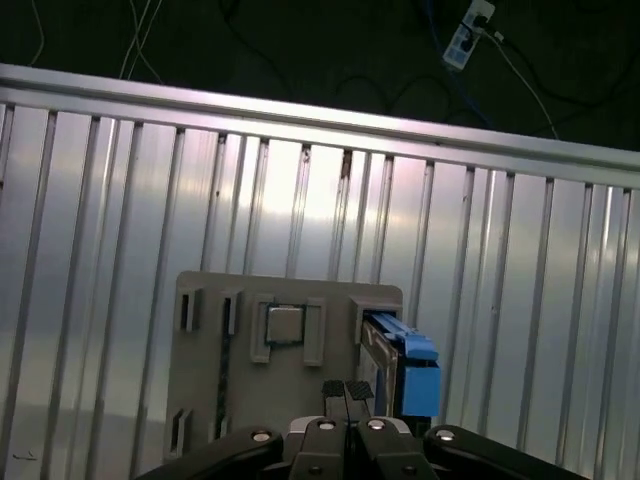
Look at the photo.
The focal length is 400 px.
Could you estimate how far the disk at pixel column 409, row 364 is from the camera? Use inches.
~8.5 in

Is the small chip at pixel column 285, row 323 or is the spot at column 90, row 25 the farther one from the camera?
the spot at column 90, row 25

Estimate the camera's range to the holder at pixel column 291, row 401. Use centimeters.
~36.0 cm

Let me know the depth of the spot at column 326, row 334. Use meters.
~0.362 m

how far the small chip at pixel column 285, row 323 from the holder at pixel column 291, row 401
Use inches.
~2.9 in

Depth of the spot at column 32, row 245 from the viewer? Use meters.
~0.366 m

